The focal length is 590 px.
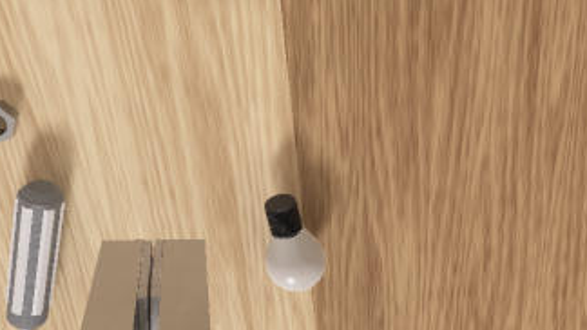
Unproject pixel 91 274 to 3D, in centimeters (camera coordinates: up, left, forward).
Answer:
(-4.4, 8.1, 23.1)

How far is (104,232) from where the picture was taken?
0.734 ft

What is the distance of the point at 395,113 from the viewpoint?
0.222m

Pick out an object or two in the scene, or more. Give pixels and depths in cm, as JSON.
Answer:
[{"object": "screwdriver", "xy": [33, 258], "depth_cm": 20.5}, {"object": "bulb", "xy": [290, 247], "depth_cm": 21.8}]

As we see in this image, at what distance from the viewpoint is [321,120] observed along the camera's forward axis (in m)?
0.219

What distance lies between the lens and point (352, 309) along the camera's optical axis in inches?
10.19

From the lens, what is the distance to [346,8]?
0.662 feet

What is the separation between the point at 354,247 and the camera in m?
0.245

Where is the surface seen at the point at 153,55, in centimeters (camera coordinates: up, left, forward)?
(3.8, 4.8, 19.7)

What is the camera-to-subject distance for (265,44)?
0.663ft

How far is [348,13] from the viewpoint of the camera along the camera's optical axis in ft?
0.665
